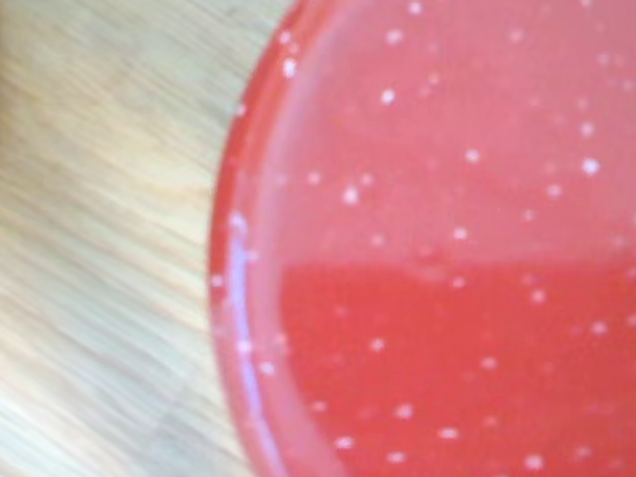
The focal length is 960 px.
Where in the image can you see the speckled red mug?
[521,266]

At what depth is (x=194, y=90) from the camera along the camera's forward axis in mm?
162

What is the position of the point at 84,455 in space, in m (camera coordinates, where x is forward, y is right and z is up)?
(0.158, -0.039, -0.036)

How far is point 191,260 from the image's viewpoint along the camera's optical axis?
16.0 cm

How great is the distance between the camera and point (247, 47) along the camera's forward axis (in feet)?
0.531

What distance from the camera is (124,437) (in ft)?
0.519

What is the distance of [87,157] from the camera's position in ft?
0.530

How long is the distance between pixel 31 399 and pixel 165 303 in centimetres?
2.8

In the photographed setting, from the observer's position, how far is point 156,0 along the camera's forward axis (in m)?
0.163

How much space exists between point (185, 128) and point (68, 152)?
0.020m

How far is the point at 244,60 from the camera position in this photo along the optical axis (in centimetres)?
16.2

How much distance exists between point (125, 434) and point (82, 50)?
66 millimetres

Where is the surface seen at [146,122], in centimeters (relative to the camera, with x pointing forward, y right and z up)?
(16.2, -2.9, 2.0)

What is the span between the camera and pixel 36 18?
0.163 meters
